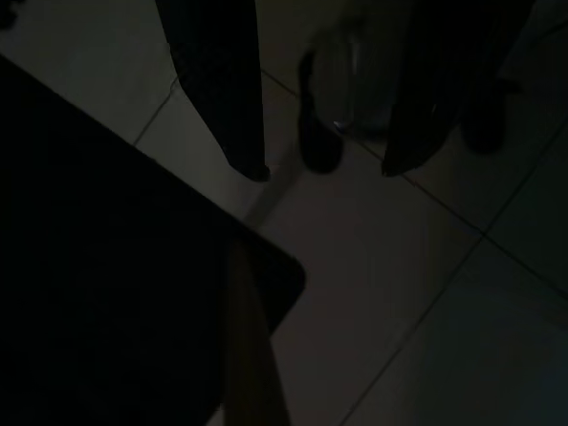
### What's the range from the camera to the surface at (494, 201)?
64.6 cm

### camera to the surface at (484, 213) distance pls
64.9 cm

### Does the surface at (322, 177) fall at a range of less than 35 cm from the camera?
no

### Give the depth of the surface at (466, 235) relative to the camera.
65.2 cm

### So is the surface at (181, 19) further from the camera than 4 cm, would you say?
yes

